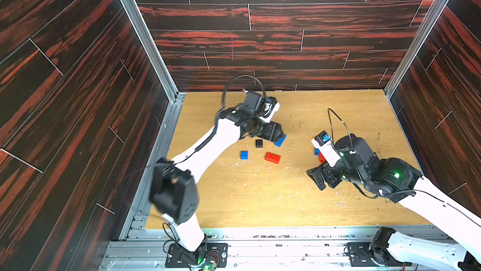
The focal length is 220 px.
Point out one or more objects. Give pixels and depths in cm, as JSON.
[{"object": "red long lego", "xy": [270, 157], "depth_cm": 96.7}, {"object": "aluminium front rail", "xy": [255, 253], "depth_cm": 76.6}]
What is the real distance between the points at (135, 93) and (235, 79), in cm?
47.1
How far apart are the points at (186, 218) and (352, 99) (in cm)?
101.1
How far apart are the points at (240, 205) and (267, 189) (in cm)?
12.1
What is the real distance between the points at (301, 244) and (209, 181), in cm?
42.6
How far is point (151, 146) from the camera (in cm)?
106.1
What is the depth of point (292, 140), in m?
1.045
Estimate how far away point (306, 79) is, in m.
1.189
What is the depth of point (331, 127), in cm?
59.1
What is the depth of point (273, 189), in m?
0.904
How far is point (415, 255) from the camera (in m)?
0.565
